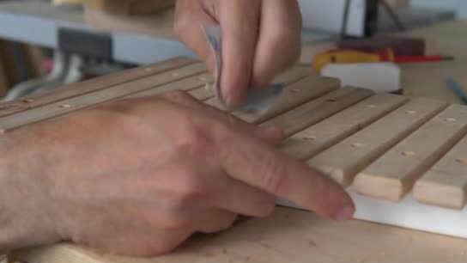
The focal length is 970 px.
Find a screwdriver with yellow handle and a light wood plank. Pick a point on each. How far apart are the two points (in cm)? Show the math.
Screwdriver with yellow handle: pixel (366, 58), depth ≈ 112.7 cm
Light wood plank: pixel (373, 140), depth ≈ 80.4 cm
Offset across the image ≈ 10.1 cm
Depth offset = 112.7 - 80.4 = 32.3 cm
Distance = √(offset across the image² + depth offset²) = √(10.1² + 32.3²) = 33.8 cm
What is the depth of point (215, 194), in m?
0.721
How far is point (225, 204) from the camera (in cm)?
73.0
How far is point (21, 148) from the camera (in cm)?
75.3
